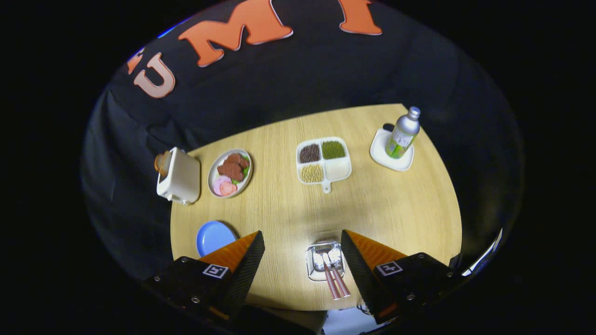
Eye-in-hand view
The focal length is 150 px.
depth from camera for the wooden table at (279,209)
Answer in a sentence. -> It's roughly 41.4 cm from the lens.
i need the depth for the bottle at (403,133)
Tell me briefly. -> Roughly 27.7 cm.
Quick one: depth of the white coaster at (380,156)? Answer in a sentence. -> The camera is 40.2 cm from the white coaster at (380,156).
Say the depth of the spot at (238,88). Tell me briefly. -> Somewhere near 48.0 cm.
